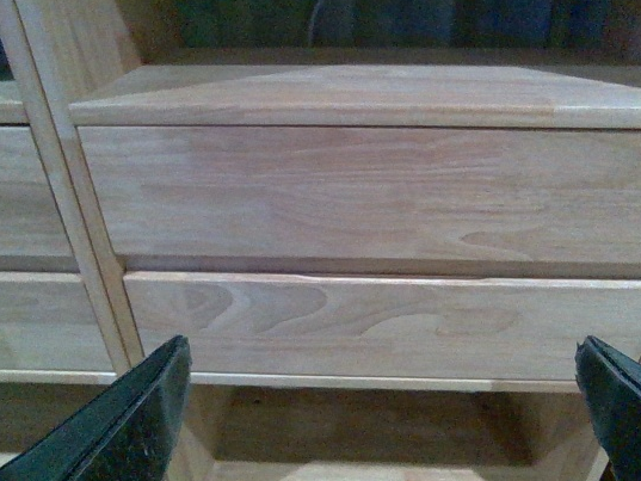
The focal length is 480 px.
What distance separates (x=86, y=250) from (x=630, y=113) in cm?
50.7

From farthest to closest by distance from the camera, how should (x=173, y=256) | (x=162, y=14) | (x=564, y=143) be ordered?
(x=162, y=14), (x=173, y=256), (x=564, y=143)

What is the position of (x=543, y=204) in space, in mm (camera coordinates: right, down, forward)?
(201, -32, 418)

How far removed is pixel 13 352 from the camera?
56.9cm

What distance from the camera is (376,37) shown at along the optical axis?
75.4 cm

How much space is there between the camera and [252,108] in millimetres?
395

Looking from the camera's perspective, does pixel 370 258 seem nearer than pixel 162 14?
Yes

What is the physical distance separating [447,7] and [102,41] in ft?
1.68

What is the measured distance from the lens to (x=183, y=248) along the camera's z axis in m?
0.47

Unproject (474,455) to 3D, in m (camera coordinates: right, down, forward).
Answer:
(0.285, 0.398, 0.858)

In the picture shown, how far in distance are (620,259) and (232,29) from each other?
643mm

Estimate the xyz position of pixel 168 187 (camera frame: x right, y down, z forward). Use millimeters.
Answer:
(-137, -48, 437)

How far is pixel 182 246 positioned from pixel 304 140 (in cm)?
16.8

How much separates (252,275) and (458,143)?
0.24m

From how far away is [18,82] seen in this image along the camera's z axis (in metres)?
0.40

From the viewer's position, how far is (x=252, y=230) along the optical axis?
45.5 cm

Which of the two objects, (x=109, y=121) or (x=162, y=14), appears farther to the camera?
(x=162, y=14)

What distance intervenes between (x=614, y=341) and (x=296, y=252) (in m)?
0.36

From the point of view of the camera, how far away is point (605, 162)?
39.4cm

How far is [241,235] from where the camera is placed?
0.46m

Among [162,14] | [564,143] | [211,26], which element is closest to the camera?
[564,143]

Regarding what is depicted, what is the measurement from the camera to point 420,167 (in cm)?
40.8
